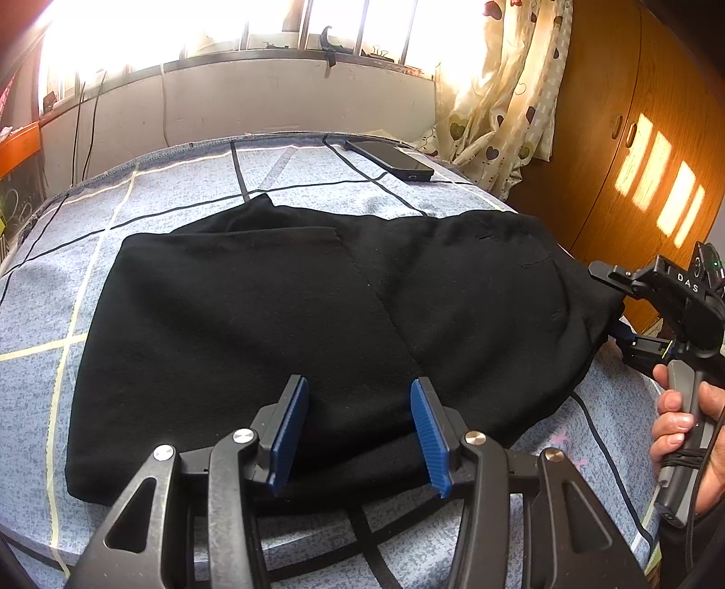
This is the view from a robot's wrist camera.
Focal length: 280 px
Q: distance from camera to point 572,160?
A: Roughly 0.616 m.
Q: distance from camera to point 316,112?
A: Roughly 0.551 m.
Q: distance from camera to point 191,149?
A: Roughly 0.321 m.
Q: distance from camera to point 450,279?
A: Roughly 0.198 m.
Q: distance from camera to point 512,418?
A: Roughly 0.121 m.
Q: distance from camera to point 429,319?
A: Roughly 0.169 m.
